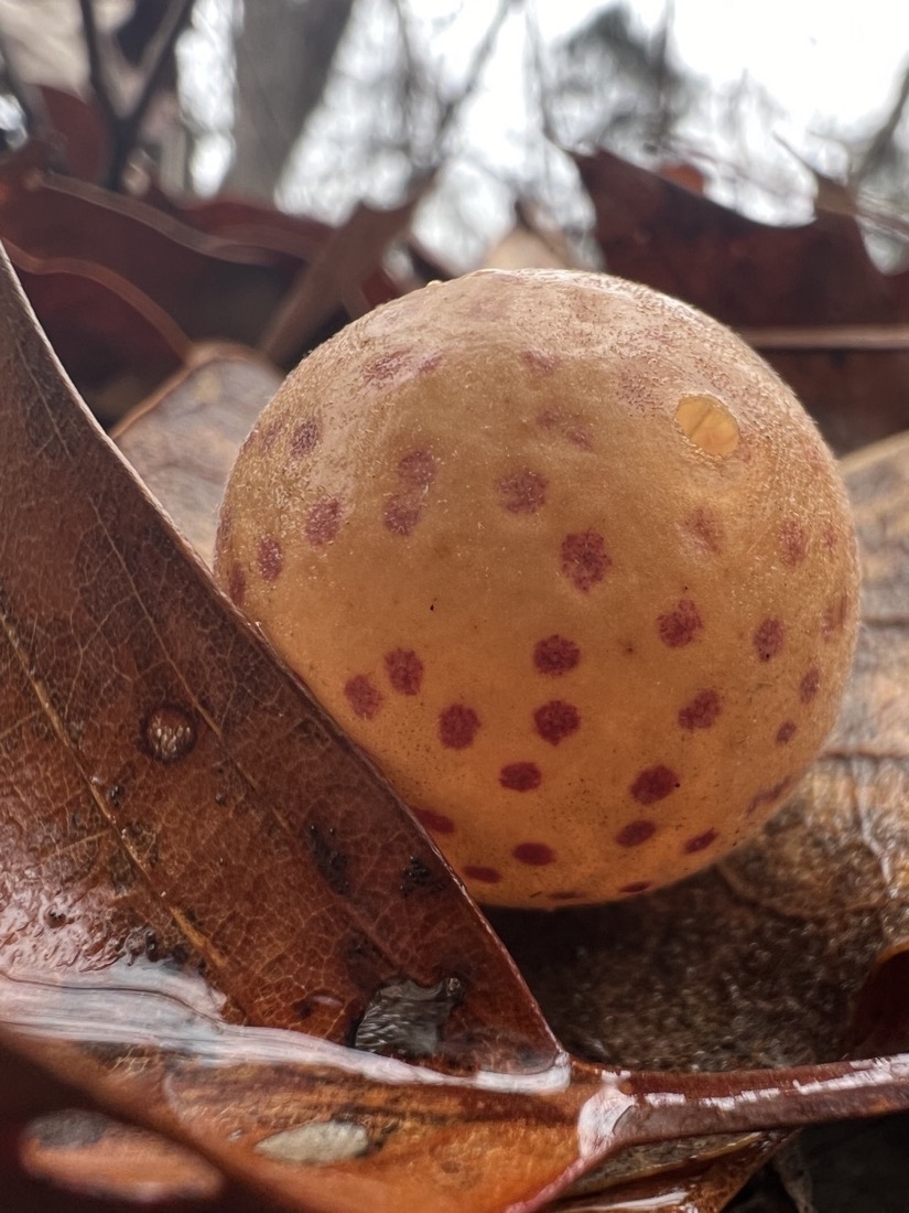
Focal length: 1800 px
Q1. Who is nearer to the camera, pixel (210, 986) or pixel (886, 518)?
A1. pixel (210, 986)

Q2. Please tell me the depth of the tan sphere as seen from the camera. A rough figure will do.
A2. approximately 5 cm

Q3. So how far away from us is pixel (114, 815) in this picture? A rough figure will do.
A3. approximately 5 cm

Q4. How far is pixel (652, 732) from me, looking through this camera? A rough figure will do.
A4. approximately 6 cm

